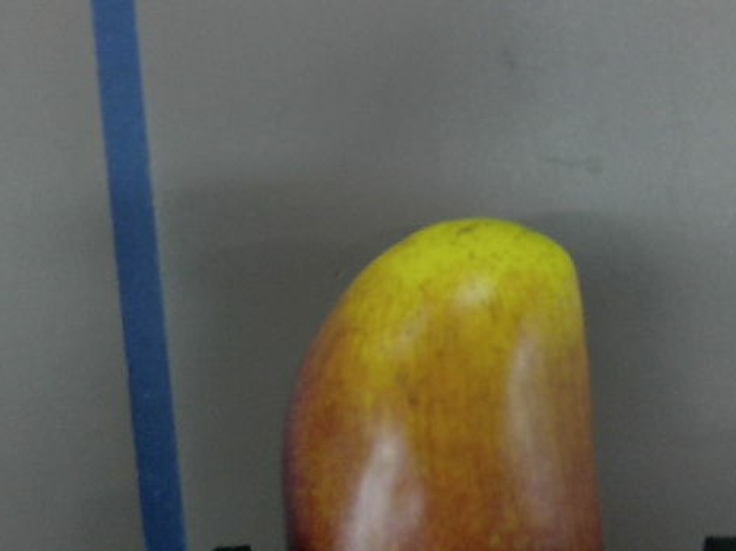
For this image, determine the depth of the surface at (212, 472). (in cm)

Roughly 17.8 cm.

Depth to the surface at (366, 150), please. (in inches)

6.8 in from the camera.

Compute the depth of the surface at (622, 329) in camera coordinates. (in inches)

About 6.9 in from the camera.

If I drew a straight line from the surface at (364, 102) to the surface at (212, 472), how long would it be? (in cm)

Roughly 9.5 cm in a straight line.

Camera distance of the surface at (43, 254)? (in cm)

The depth is 17.3 cm.

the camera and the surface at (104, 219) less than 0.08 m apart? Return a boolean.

false

